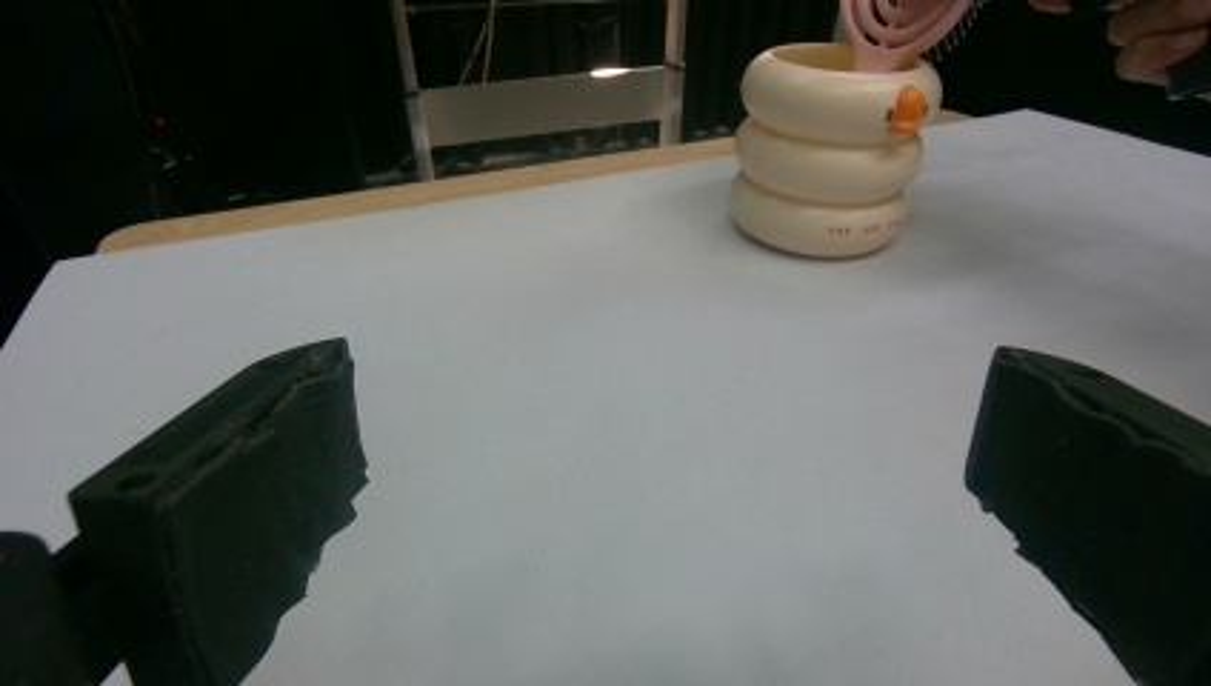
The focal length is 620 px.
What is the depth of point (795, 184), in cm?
32.9
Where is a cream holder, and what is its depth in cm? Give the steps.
Position in the image: (829, 155)
Edge pixels: (737, 132), (918, 169)
Size in the image = √((918 − 737)² + (169 − 132)²) = 185 px
Physical size ≈ 9.8 cm
Depth = focal length × physical size / size in the image = 620 × 9.8 / 185 = 32.8 cm
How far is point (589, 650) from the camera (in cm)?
16.8
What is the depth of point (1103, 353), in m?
0.279
